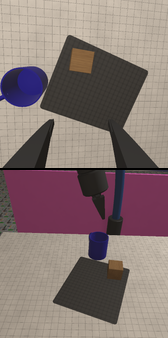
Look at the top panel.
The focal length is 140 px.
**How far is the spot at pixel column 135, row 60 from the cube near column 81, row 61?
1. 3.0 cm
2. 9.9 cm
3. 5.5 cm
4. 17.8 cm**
4

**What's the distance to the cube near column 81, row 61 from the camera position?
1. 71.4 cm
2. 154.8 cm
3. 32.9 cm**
3

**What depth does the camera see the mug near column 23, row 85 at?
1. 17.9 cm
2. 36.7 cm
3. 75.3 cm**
2

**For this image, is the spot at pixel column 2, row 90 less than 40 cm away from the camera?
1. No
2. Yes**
2

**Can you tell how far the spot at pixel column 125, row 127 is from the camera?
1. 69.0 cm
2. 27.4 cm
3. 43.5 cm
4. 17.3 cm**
3

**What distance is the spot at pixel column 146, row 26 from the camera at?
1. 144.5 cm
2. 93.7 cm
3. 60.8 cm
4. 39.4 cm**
4

